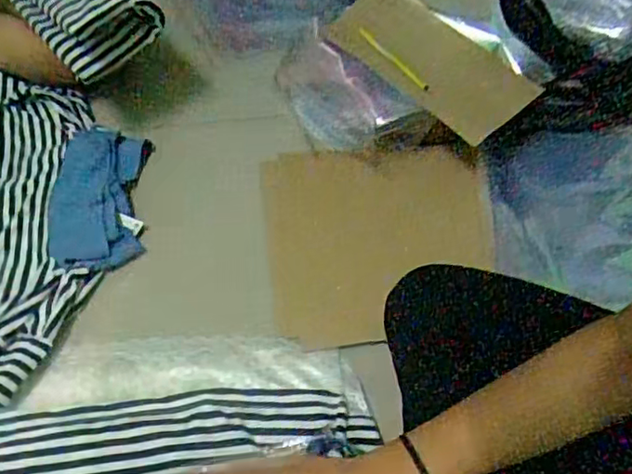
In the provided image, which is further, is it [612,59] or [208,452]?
[612,59]

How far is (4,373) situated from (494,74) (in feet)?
2.008

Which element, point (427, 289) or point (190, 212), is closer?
point (427, 289)

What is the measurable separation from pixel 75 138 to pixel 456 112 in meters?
0.457

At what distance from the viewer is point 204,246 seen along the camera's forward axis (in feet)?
2.728

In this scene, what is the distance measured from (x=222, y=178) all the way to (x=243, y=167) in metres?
0.031

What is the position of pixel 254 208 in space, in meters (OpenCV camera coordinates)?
(-0.082, -0.038, 0.820)

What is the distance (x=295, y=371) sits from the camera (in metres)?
0.607

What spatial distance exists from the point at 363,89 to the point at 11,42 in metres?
0.422

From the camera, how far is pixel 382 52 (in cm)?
71.0

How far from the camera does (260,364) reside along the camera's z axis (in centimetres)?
61.5

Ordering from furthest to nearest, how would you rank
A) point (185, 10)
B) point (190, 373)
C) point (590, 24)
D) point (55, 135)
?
point (185, 10)
point (55, 135)
point (590, 24)
point (190, 373)

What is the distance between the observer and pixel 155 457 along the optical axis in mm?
548

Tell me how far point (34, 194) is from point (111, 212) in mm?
98

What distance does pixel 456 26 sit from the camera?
28.36 inches

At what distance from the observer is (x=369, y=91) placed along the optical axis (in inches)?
28.00

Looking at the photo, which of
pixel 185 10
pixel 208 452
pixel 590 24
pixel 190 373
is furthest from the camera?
pixel 185 10

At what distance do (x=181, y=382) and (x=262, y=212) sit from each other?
0.290m

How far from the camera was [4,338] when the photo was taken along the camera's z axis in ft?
1.965

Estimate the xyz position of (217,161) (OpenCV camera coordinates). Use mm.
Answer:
(-124, -95, 774)

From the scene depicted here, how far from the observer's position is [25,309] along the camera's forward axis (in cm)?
62.4

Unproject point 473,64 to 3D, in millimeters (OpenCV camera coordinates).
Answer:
(184, -201, 719)
